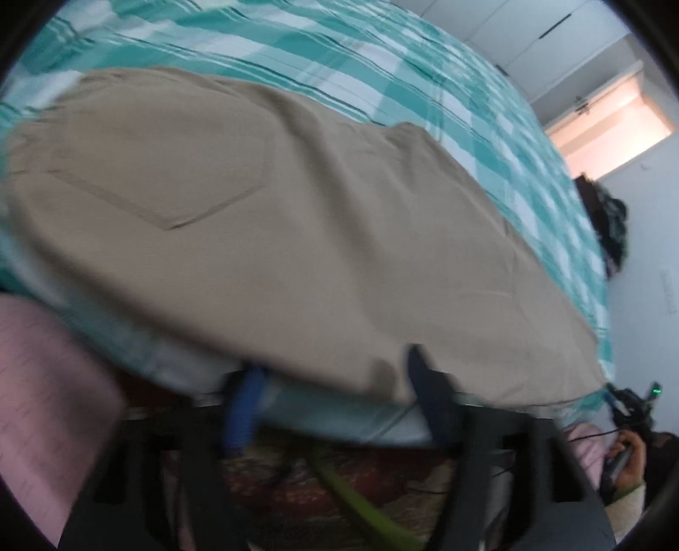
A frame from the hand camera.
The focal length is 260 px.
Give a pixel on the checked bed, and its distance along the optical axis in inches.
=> x=382, y=76, 12 inches
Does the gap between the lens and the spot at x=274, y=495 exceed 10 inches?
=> Yep
